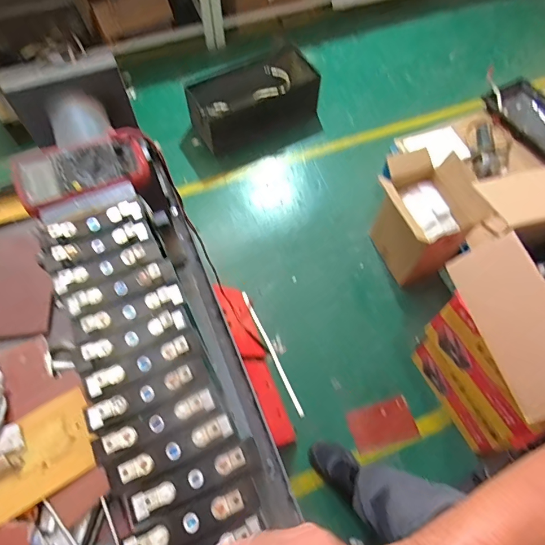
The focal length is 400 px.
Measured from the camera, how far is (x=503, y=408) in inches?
42.05

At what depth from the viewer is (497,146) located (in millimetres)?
1701

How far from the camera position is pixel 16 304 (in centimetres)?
79.7

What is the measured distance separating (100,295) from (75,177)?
192mm

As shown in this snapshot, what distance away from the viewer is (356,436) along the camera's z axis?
1.374 m

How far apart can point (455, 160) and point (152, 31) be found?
1736mm

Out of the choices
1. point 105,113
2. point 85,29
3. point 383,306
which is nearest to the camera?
point 105,113

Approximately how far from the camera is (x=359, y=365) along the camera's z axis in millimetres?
1473

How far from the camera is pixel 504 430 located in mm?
1106

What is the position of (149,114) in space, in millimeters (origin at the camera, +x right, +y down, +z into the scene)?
(-583, -746, 1913)

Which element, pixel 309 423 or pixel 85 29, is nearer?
pixel 309 423

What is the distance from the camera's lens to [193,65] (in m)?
2.278

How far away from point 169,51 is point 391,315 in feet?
6.075

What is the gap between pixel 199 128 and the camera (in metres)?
1.846

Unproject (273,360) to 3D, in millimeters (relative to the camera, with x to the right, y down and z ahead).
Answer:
(3, 319, 1464)

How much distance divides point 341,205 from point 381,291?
0.396 m

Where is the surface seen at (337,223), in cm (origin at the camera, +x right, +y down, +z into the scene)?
(27.1, -20.5, 168.0)

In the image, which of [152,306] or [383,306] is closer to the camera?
[152,306]

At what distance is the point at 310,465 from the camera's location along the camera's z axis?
1298 mm

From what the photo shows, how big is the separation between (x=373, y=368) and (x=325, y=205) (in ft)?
2.284

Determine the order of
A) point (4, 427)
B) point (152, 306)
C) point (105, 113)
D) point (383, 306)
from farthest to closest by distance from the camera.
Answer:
point (383, 306)
point (105, 113)
point (4, 427)
point (152, 306)

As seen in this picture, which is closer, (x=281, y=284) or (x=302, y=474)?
(x=302, y=474)

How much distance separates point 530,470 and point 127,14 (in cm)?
246.9
